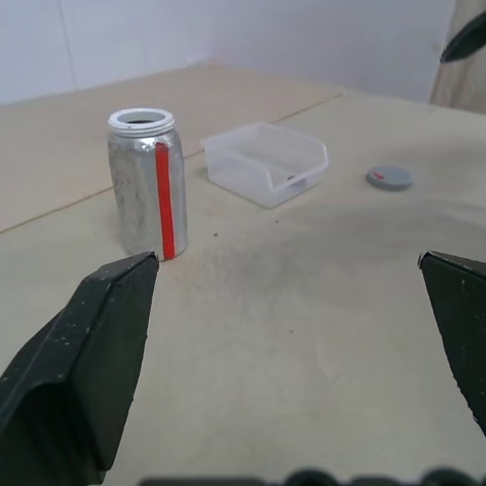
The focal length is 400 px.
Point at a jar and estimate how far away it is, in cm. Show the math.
Location: (147, 183)
Edges: (113, 187), (184, 181)
Size in pixels = √((184 − 113)² + (187 − 181)²) = 71 px
True size ≈ 4.9 cm
Depth = focal length × true size / size in pixels = 400 × 4.9 / 71 = 27.6 cm
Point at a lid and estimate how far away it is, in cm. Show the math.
Location: (389, 179)
Edges: (366, 178), (412, 178)
Size in pixels = 412 − 366 = 46 px
True size ≈ 4.8 cm
Depth = focal length × true size / size in pixels = 400 × 4.8 / 46 = 41.7 cm
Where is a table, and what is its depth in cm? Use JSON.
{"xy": [291, 304], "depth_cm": 25.9}
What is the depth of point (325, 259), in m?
0.300
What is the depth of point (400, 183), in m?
0.399
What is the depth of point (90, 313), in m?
0.067
